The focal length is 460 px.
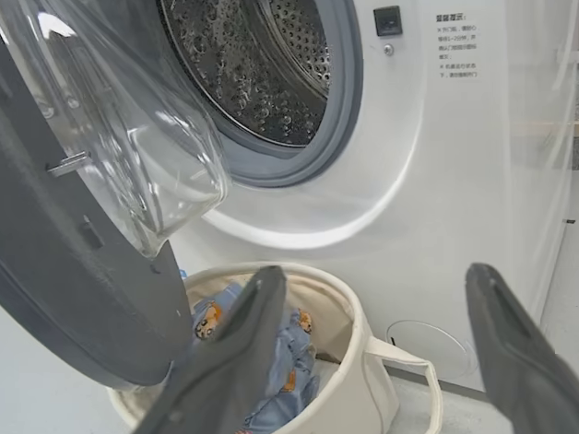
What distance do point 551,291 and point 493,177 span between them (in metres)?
0.42

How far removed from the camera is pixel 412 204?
17.41 inches

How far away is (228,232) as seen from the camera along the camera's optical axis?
65.5 cm

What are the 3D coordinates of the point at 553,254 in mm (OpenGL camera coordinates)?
(424, -62, -671)

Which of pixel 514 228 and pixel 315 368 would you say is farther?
pixel 315 368

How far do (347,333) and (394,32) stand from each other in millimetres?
362

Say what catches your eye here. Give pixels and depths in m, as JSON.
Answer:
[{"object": "white washing machine", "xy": [470, 158], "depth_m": 0.376}]

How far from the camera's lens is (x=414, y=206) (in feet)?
1.45

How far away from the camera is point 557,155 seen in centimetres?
57.7

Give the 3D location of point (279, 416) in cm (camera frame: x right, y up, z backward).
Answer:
(-0.9, -20.9, -48.7)

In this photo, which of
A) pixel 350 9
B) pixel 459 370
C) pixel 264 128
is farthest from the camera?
pixel 264 128

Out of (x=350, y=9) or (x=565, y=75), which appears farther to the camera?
(x=565, y=75)

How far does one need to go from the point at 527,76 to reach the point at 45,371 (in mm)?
954

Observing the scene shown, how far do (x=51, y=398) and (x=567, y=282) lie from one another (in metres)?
0.90

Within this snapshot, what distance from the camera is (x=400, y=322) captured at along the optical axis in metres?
0.56

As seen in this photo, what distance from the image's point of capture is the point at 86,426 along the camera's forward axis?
2.535ft

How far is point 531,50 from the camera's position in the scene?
372mm

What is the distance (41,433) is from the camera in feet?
2.61
